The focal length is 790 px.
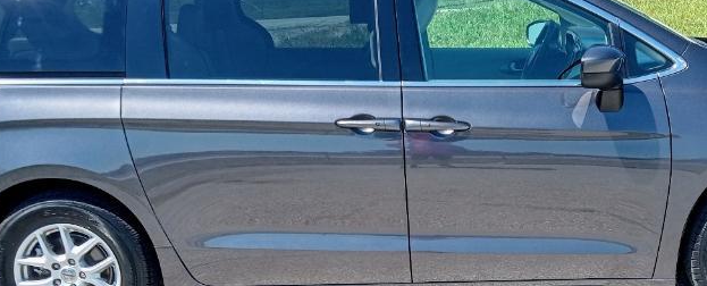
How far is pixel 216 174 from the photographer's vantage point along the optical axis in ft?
10.6

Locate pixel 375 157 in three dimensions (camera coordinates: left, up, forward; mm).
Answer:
(-87, -56, 3161)

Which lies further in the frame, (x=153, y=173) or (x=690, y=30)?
(x=690, y=30)

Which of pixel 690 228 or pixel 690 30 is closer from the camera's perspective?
pixel 690 228

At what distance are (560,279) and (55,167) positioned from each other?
2139 mm

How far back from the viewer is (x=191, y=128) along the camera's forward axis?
321cm

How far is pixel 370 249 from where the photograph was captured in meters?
3.33

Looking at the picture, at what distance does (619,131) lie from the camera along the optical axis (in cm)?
311

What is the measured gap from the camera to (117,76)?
3.29 m

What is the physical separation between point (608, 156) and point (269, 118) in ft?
4.49

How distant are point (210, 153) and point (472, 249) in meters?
1.14

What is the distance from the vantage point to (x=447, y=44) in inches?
150

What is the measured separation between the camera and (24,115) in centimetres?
326

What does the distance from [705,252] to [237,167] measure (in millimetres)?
1980

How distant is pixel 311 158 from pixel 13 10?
140 centimetres

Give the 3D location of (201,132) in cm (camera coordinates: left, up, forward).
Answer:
(61, 4, 321)

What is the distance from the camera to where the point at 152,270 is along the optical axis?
3473 mm

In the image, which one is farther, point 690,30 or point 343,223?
point 690,30

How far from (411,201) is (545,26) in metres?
1.09

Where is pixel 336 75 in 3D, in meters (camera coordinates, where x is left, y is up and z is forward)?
(0.07, 0.28, 3.23)

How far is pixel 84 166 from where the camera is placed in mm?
3251
